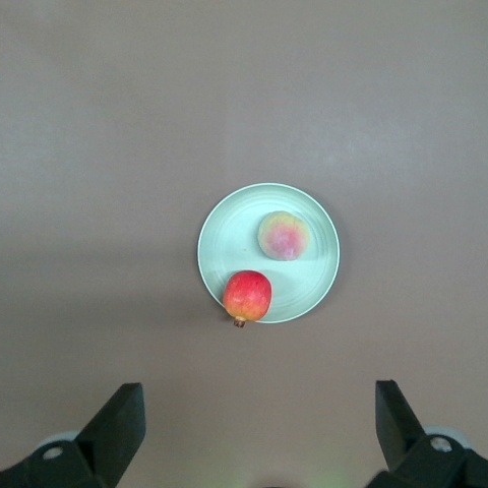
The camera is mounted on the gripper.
Query: How far does the arm still need to advance before the fingertips are even with the fruit seen at (248,290)?
Result: 42.6 centimetres
Query: Tell me the sideways distance I'd have to cover to line up with the fruit seen at (248,290).
Result: Left by 4.2 centimetres
